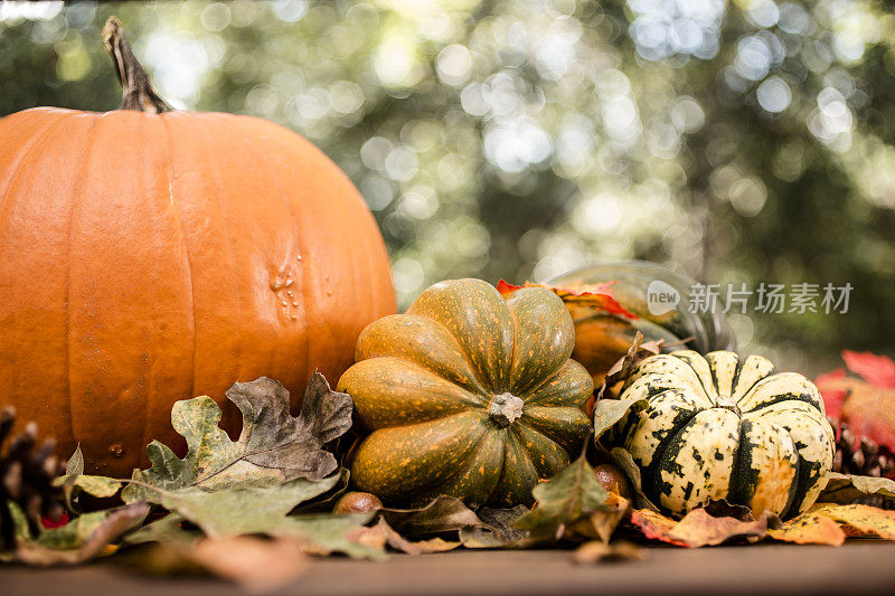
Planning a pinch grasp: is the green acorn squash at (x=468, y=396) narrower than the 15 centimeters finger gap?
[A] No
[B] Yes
[B]
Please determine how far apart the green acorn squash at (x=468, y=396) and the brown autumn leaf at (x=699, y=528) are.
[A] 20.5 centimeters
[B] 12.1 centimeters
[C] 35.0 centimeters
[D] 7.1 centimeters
[B]
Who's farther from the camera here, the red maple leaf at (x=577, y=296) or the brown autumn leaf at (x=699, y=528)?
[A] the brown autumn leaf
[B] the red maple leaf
[B]
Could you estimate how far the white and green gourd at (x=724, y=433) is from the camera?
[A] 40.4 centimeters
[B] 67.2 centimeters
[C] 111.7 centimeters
[A]
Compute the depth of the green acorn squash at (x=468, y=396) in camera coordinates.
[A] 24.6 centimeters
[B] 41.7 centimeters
[B]
